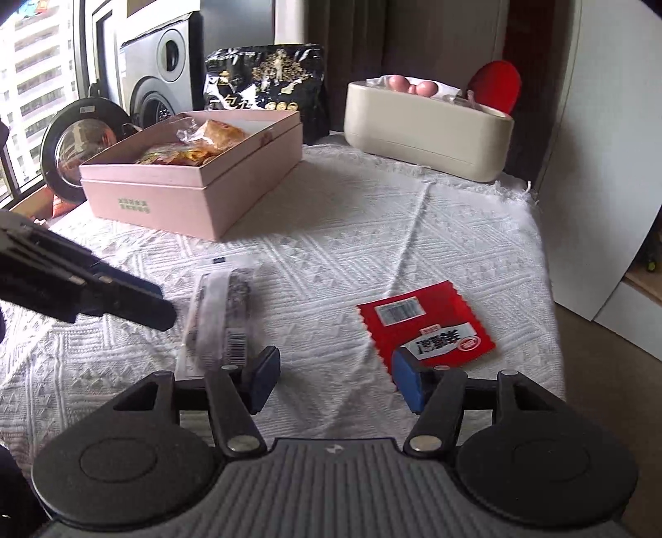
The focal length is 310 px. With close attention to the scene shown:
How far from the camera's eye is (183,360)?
162mm

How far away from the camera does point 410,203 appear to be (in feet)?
1.019

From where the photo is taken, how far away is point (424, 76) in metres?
0.656

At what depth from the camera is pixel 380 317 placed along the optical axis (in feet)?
0.632

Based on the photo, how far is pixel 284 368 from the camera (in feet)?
0.542

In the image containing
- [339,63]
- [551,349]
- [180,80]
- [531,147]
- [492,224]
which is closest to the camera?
[551,349]

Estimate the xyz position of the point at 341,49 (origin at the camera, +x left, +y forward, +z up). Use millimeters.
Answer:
(-12, 523, 490)

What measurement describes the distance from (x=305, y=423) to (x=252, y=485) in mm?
104

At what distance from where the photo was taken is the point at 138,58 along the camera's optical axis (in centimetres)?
73.8

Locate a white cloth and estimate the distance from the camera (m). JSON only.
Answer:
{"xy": [371, 231], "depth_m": 0.268}

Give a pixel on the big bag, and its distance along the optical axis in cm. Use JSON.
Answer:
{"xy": [265, 74], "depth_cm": 40.5}

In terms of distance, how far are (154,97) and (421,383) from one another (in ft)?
4.051

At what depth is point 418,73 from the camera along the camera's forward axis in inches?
25.89

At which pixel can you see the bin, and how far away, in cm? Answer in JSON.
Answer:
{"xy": [426, 133], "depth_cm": 36.0}

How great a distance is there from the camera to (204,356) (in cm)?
16.6

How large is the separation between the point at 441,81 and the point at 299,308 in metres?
0.751

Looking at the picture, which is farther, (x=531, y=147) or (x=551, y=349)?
(x=531, y=147)

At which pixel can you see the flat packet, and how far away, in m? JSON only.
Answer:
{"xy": [426, 326], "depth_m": 0.185}

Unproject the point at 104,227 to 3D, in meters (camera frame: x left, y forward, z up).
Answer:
(0.250, 0.263, 0.057)

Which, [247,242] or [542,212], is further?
[542,212]

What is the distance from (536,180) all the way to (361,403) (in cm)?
95.9
